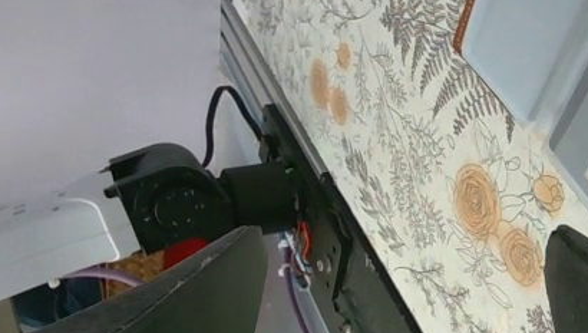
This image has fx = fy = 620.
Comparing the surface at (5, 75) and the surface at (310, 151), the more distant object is the surface at (5, 75).
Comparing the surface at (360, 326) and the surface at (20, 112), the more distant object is the surface at (20, 112).
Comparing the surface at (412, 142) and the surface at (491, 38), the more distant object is the surface at (412, 142).
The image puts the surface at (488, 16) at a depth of 262 mm.
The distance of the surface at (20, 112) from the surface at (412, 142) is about 545 mm.
